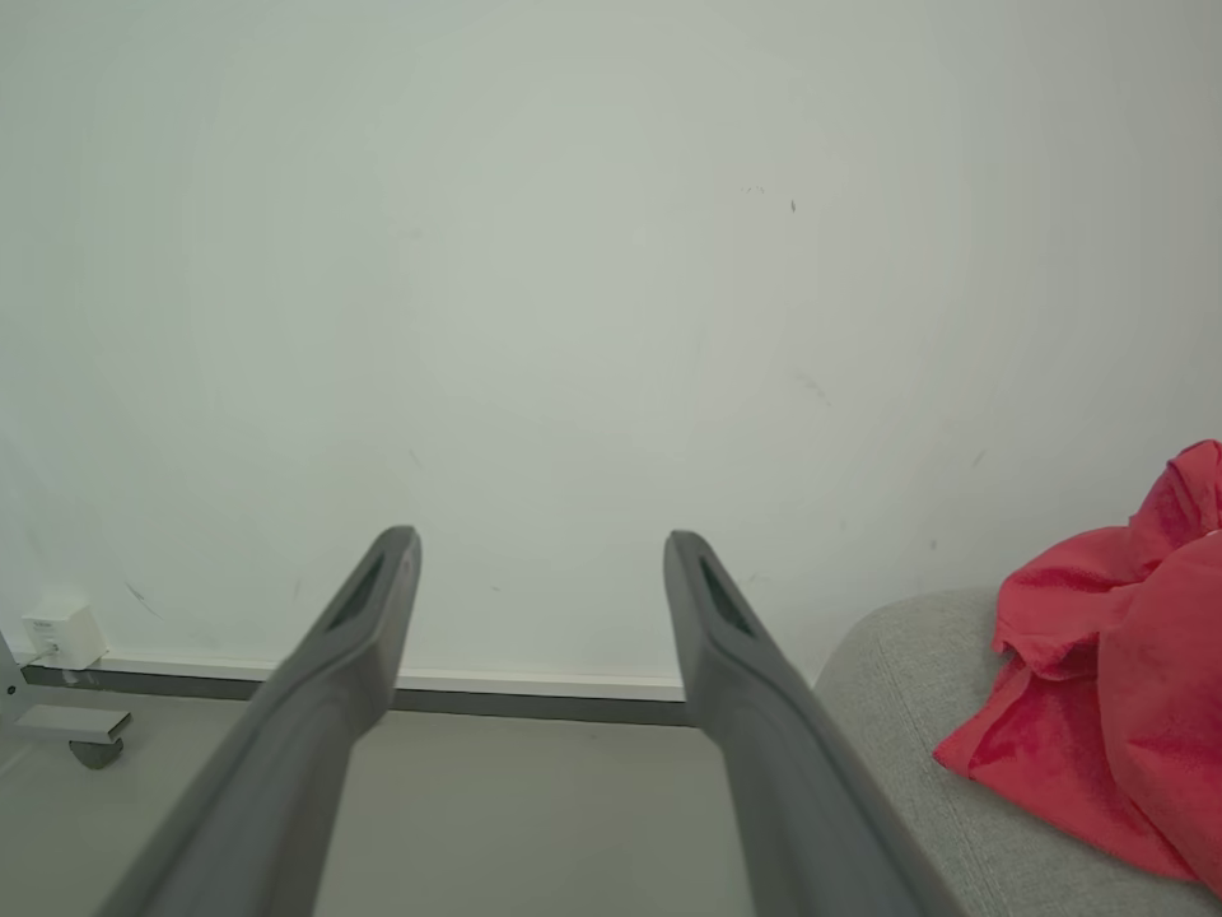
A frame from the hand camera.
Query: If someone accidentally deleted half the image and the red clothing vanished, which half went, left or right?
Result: right
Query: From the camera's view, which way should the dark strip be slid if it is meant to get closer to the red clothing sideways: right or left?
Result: right
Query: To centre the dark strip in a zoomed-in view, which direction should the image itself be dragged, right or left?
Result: right
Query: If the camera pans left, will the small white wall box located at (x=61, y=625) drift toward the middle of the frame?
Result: yes
